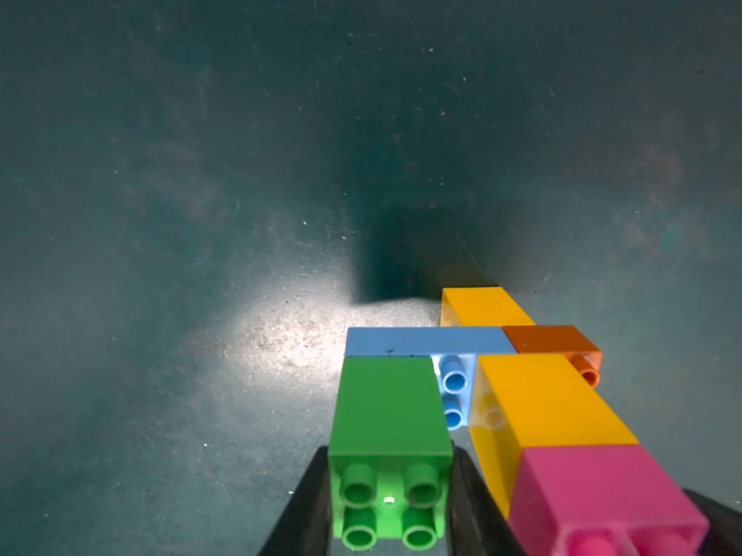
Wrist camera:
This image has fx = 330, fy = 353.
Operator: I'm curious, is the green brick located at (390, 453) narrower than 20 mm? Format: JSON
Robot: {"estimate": false}
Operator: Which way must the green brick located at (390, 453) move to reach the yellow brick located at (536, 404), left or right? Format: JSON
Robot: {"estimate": "right"}
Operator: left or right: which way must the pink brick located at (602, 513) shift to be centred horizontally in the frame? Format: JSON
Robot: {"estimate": "left"}
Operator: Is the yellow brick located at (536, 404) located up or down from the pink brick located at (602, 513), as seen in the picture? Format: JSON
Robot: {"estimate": "up"}
